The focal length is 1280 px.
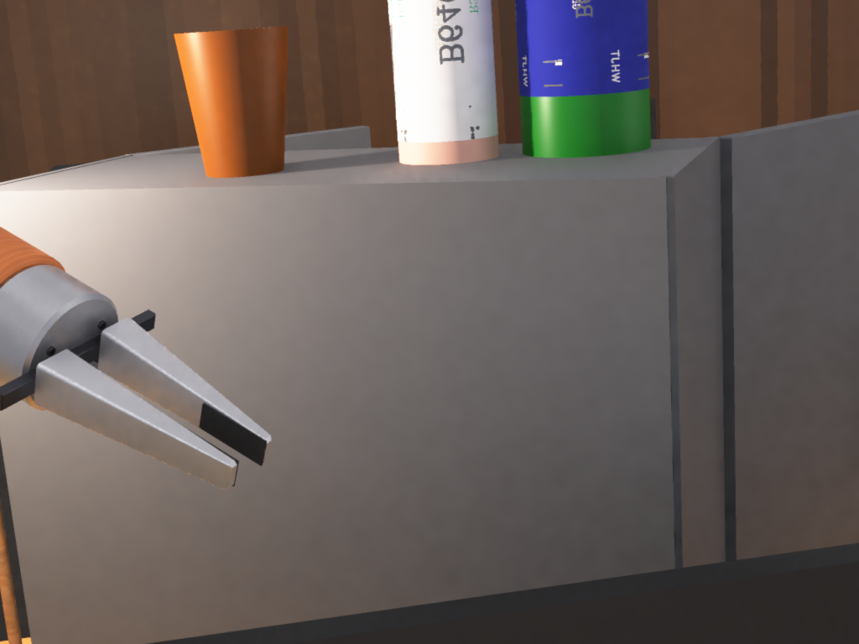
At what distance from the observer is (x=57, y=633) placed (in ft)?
3.117

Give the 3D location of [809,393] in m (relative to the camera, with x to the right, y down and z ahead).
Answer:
(0.302, 0.057, 1.015)

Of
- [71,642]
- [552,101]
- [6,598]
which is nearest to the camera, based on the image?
[552,101]

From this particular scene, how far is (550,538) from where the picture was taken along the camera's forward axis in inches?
31.34

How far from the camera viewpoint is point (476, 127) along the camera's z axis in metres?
0.853

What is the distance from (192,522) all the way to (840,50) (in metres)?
3.146

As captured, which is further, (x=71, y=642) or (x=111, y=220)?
(x=71, y=642)

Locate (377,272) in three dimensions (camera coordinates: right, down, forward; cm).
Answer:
(-3.2, -3.1, 79.2)

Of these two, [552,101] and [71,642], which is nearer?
[552,101]

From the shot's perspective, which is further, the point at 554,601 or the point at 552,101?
the point at 552,101

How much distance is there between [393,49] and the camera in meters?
0.858

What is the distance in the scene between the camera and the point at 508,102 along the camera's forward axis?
3.496 m

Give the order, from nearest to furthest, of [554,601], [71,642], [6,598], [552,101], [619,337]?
[554,601] → [619,337] → [552,101] → [71,642] → [6,598]

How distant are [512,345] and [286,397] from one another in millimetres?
160

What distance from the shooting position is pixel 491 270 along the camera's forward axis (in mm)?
766

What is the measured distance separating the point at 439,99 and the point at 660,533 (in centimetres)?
31.3

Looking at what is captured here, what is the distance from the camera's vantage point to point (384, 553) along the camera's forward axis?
0.839 metres

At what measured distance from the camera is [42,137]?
3.343m

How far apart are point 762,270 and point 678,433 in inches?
9.37

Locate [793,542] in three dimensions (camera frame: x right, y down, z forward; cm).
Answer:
(29.2, 17.7, 102.6)

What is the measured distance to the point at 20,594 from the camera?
1.620 meters

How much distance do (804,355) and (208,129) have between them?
1.609 ft

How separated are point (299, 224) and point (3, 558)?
488mm
